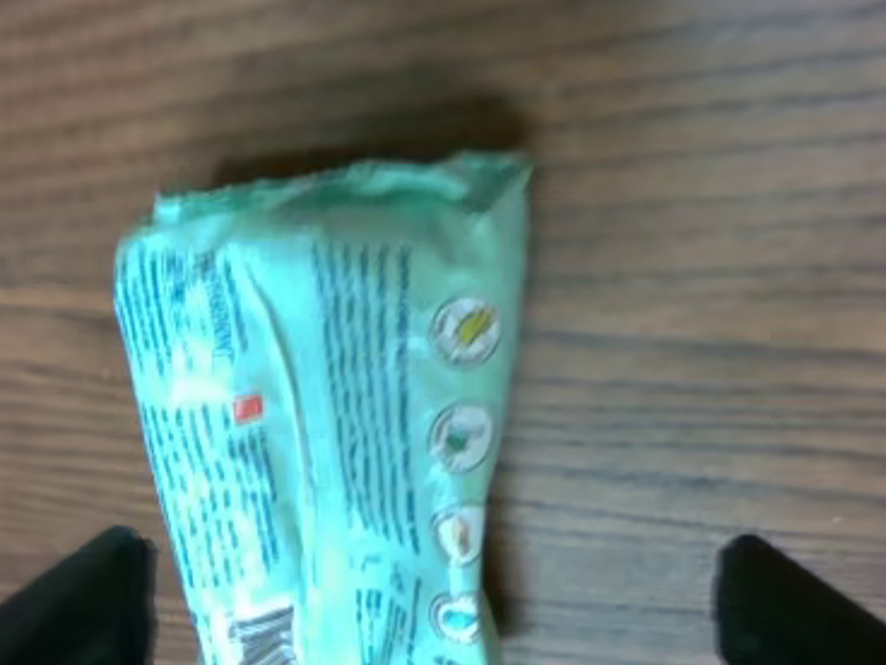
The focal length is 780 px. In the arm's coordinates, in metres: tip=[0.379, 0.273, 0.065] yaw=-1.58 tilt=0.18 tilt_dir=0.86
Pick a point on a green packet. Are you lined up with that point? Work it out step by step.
Green packet: at (321, 290)
Where the gripper would land: (480, 455)
Gap right in the image ≈ -0.021 m
Gap up in the image ≈ 0.029 m
Image right, in the arm's axes = (cos(yaw), sin(yaw)) = (cos(-1.58), sin(-1.58)) = (-0.009, -1.000)
Image up, in the arm's axes = (-sin(yaw), cos(yaw)) = (1.000, -0.009)
Move = gap right × image right + gap up × image up = -0.021 × (-0.009, -1.000) + 0.029 × (1.000, -0.009) = (0.029, 0.021) m
New position = tip + move = (0.379, 0.273) + (0.029, 0.021) = (0.408, 0.294) m
Length of the move = √(0.029² + 0.021²) = 0.036 m
Lined up (within 0.02 m)? 0.036 ≥ 0.02, so no
